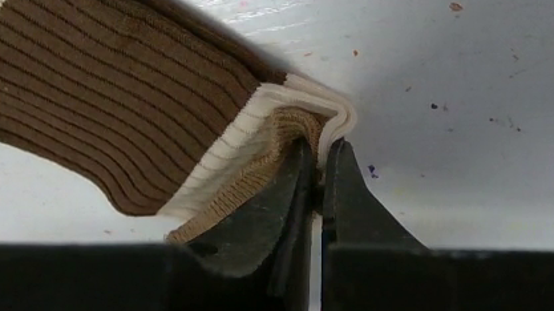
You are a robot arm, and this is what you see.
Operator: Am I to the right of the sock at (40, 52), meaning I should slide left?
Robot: yes
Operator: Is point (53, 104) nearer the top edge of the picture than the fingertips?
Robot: Yes.
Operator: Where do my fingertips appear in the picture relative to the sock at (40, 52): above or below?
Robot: In the picture, the fingertips are below the sock at (40, 52).
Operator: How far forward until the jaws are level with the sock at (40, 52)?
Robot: Around 18 mm forward.
